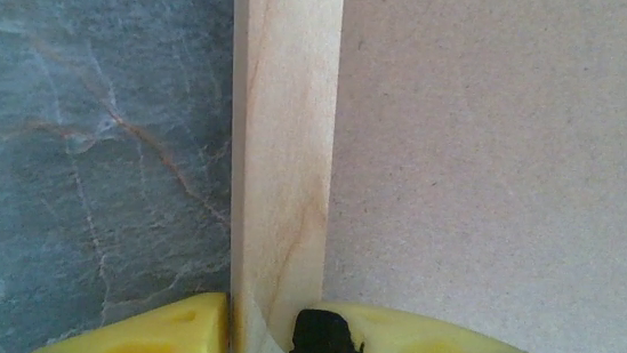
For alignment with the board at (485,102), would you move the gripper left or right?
right

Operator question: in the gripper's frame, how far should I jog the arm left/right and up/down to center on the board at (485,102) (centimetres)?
4.4 centimetres to the right and 3.9 centimetres up

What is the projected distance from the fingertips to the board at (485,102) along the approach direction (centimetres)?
2.3 centimetres

